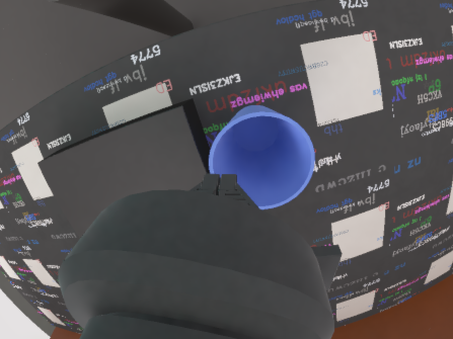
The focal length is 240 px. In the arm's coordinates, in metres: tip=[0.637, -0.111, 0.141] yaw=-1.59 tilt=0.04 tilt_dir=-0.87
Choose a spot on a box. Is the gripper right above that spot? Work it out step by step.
Box: at (128, 162)
Spot straight below the gripper: (229, 132)
Offset right in the picture ≈ -0.111 m
Offset up in the picture ≈ -0.026 m
Picture right, in the arm's axes = (cos(yaw), sin(yaw)) = (cos(-1.59), sin(-1.59)) = (-0.019, -1.000)
Picture up, in the arm's axes = (-sin(yaw), cos(yaw)) = (1.000, -0.019)
Move = offset right × picture right + offset up × picture up = -0.111 × (-0.019, -1.000) + (-0.026) × (1.000, -0.019) = (-0.024, 0.111) m
New position = tip + move = (0.637, -0.111) + (-0.024, 0.111) = (0.613, 0.000) m
Length of the move = √((-0.024)² + 0.111²) = 0.114 m
Lined up (within 0.02 m)? 0.114 ≥ 0.02, so no
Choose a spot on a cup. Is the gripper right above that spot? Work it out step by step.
Cup: at (265, 155)
Spot straight below the gripper: (229, 132)
Offset right in the picture ≈ 0.040 m
Offset up in the picture ≈ -0.032 m
Picture right, in the arm's axes = (cos(yaw), sin(yaw)) = (cos(-1.59), sin(-1.59)) = (-0.019, -1.000)
Picture up, in the arm's axes = (-sin(yaw), cos(yaw)) = (1.000, -0.019)
Move = offset right × picture right + offset up × picture up = 0.040 × (-0.019, -1.000) + (-0.032) × (1.000, -0.019) = (-0.033, -0.039) m
New position = tip + move = (0.637, -0.111) + (-0.033, -0.039) = (0.604, -0.150) m
Length of the move = √((-0.033)² + (-0.039)²) = 0.051 m
Lined up (within 0.02 m)? 0.051 ≥ 0.02, so no
